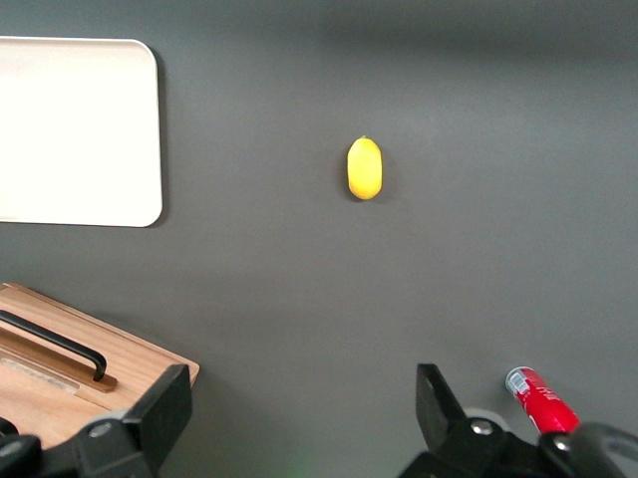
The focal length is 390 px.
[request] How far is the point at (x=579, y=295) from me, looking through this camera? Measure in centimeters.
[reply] 58.4 cm
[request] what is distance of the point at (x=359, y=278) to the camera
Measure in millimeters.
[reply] 591 mm
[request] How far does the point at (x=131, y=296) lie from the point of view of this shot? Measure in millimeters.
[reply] 606 mm
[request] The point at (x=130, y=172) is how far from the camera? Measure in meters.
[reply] 0.573 m
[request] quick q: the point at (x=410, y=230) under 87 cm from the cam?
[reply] Yes
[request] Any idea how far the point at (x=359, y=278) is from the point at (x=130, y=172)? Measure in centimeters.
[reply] 38.1 cm
